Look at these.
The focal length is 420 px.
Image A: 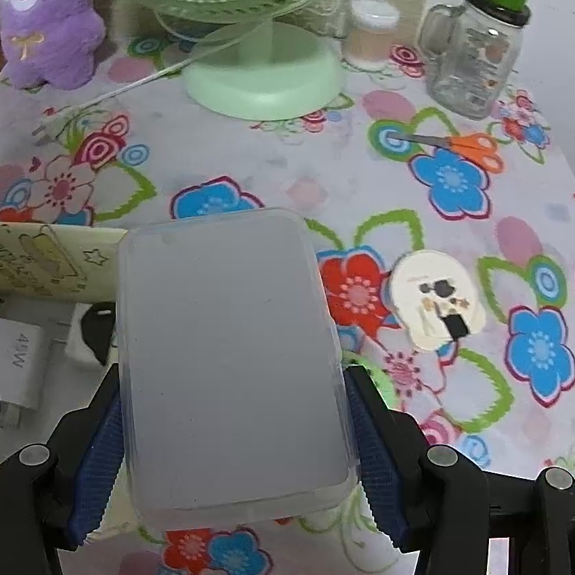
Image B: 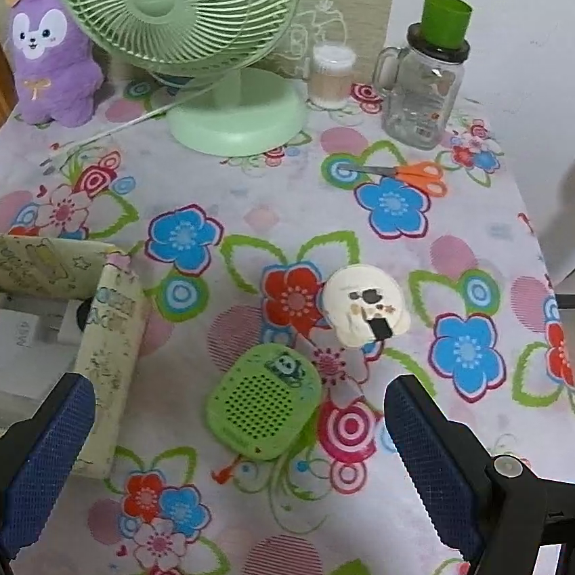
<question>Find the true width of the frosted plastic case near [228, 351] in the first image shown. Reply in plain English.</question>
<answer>Approximately 2.2 inches.</answer>
